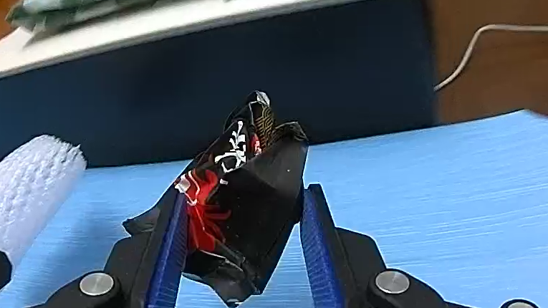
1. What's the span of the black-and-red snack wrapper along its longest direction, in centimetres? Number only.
5.6
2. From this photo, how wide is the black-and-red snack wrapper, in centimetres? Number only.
3.4
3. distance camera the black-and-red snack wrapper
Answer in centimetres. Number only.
11.9
